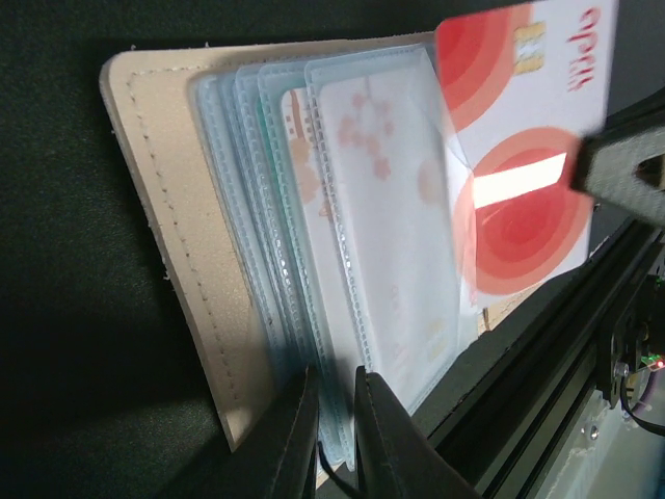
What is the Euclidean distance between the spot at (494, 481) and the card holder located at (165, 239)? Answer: 7.4in
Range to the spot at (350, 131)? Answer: 3.3in
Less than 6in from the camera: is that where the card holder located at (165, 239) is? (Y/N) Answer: Y
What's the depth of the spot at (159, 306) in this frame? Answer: 3.0in
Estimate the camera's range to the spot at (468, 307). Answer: 5.2in
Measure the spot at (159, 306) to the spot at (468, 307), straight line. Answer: 3.7in
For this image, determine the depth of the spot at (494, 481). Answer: 7.3in
